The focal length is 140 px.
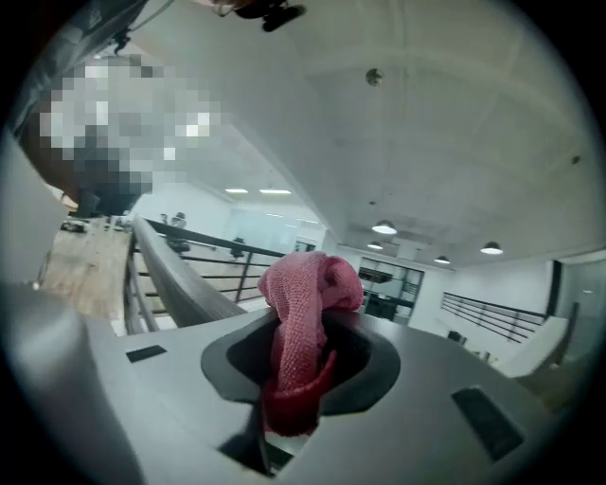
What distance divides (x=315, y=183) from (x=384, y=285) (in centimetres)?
715.6

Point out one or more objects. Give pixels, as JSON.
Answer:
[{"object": "cloth", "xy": [301, 318]}, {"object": "handrail", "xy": [175, 278]}]

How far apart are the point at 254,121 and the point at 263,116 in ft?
0.493

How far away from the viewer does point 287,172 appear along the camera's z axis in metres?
2.064

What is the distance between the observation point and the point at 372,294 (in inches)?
286.83

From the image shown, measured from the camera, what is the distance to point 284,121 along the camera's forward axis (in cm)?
157.6

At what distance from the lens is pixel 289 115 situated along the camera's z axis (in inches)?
63.15

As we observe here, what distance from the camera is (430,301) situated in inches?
225.41

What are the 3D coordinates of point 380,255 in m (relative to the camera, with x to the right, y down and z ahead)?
(4.130, 0.924, 7.162)

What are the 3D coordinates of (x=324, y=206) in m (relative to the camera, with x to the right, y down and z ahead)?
(0.537, -0.829, 3.623)

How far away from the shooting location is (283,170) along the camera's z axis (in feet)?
6.639

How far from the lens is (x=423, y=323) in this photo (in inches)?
219.86

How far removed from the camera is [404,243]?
537.7cm
